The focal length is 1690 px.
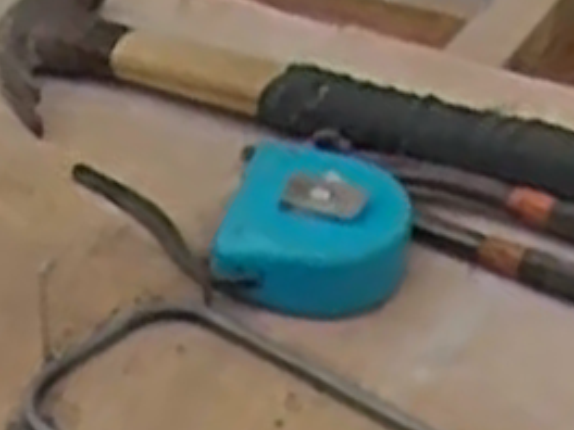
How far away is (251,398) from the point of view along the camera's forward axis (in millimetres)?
677

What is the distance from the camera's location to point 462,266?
29.40 inches

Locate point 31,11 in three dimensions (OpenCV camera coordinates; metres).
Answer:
(-0.132, -0.105, 0.867)

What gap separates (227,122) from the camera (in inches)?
32.47

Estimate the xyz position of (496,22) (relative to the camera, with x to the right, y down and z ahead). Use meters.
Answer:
(0.132, -0.123, 1.097)

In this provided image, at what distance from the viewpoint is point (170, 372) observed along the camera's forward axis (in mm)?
688

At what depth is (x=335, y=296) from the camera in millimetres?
717

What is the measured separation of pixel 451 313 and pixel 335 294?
5.0 cm

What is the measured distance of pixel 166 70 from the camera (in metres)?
0.845

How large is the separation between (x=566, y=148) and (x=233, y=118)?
0.158 m

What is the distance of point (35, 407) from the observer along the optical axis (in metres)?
0.667

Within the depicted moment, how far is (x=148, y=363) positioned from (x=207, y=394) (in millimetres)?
29

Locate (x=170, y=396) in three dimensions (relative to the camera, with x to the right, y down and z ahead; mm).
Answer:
(-47, 73, 678)

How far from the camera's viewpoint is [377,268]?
0.723 metres

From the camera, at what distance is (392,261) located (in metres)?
0.728
